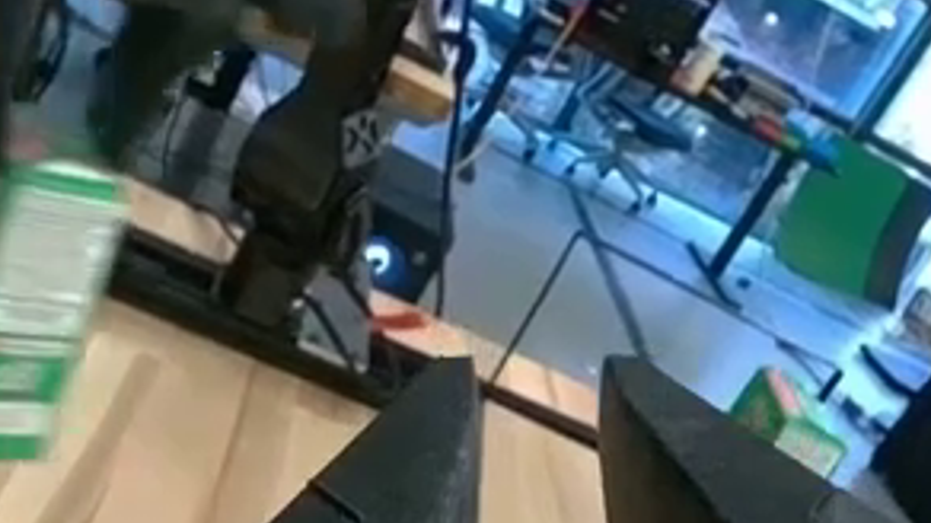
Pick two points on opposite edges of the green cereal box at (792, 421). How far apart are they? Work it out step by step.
Actual size ~ 7.4 cm
Opposite edges: (746, 384), (841, 460)
Size in pixels = sqrt((841 - 746)**2 + (460 - 384)**2) = 122 px
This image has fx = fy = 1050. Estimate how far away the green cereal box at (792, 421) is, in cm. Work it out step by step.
Depth = focal length * actual size / size in pixels = 1050 * 7.4 / 122 = 63.7 cm
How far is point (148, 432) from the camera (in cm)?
57.4
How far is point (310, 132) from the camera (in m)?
0.64
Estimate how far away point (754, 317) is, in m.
4.25
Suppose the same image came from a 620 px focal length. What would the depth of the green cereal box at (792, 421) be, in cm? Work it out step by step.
Depth = focal length * actual size / size in pixels = 620 * 7.4 / 122 = 37.6 cm
